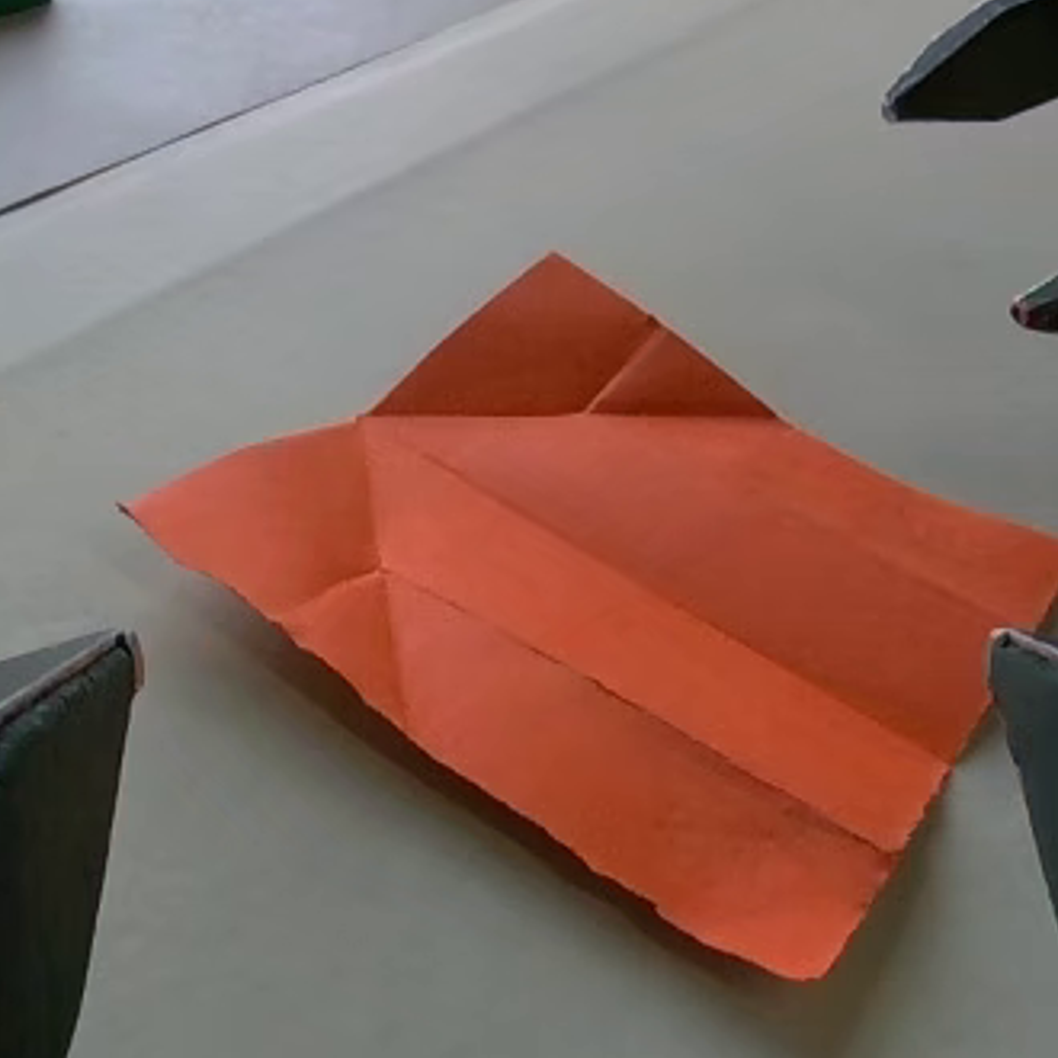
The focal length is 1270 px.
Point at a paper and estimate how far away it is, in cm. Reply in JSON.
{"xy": [655, 613], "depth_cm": 24.6}
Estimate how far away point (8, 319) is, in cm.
28.9
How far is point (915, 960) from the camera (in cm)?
20.2
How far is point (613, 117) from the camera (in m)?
0.398
